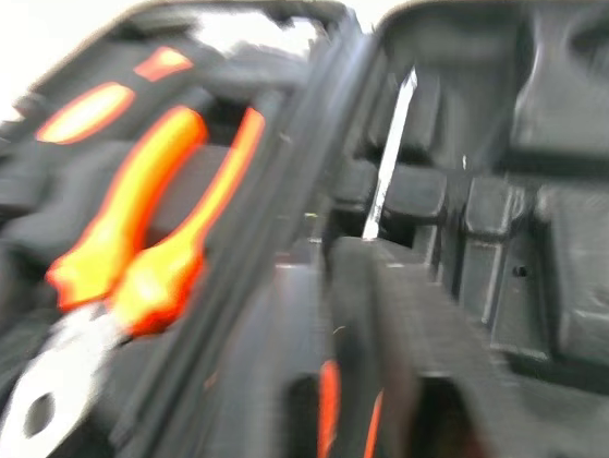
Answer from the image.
* **the point at [434, 88] depth:** 167 mm.
* **camera proximity the point at [606, 316] vs the point at [71, 144]:** The point at [606, 316].
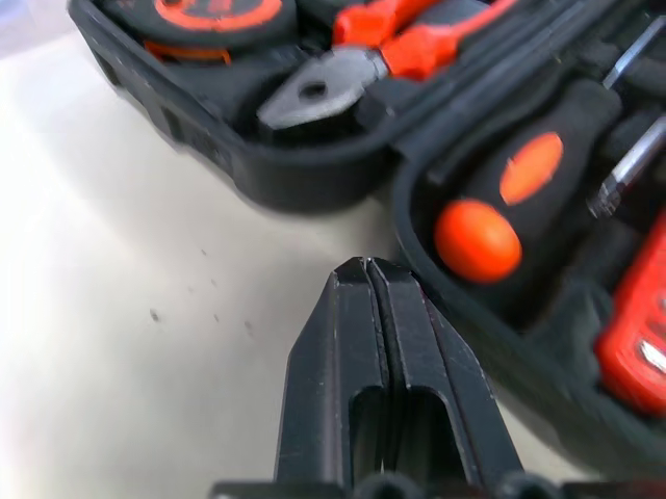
* **the point at [407, 331] depth:** 69 mm.
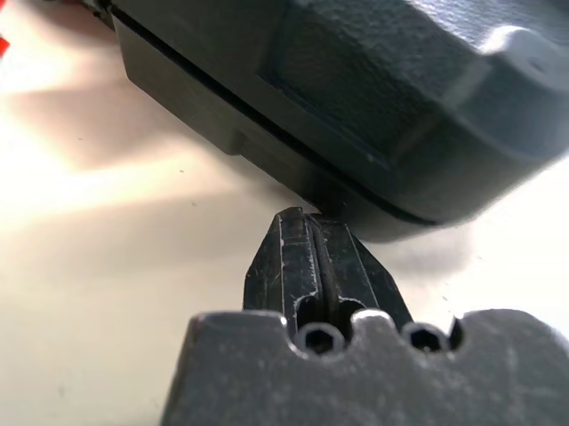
* **the point at [95, 131] depth:** 110 mm.
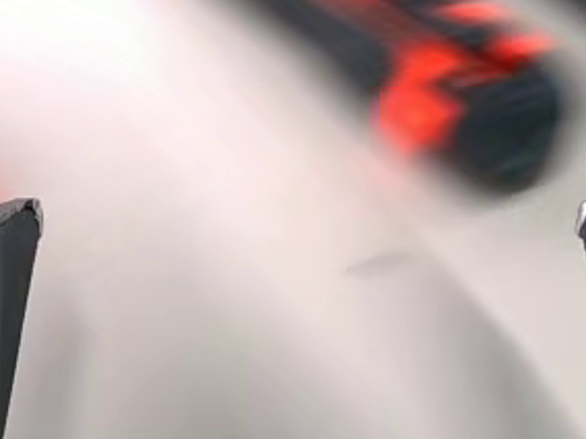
* **the point at [236, 293] depth:** 141 mm.
